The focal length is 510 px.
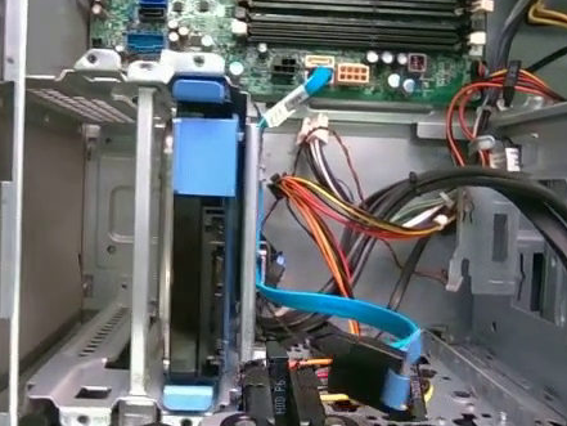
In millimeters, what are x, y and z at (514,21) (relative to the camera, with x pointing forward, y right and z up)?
(317, 142, 118)

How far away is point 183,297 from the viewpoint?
184 mm

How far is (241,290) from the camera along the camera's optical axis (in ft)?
0.63

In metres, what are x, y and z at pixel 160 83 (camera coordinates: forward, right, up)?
(0.174, -0.043, 0.045)

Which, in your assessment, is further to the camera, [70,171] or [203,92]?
[70,171]

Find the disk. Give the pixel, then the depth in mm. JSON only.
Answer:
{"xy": [198, 156], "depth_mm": 177}

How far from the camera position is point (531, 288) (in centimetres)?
33.6

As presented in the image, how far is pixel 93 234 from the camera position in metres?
0.33

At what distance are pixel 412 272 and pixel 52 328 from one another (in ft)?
0.72

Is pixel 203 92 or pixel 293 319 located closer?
pixel 203 92

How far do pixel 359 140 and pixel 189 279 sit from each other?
0.19 meters

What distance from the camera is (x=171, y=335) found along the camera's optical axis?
185 mm

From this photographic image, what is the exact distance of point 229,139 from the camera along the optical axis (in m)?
0.18

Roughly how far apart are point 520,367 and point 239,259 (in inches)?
7.30

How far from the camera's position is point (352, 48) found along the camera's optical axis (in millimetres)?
320

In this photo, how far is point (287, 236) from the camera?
33.9 centimetres

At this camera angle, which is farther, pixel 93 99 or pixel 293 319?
pixel 293 319

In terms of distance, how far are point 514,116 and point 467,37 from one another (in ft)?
0.20

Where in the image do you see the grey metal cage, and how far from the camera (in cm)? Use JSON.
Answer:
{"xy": [140, 267], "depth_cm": 18.1}
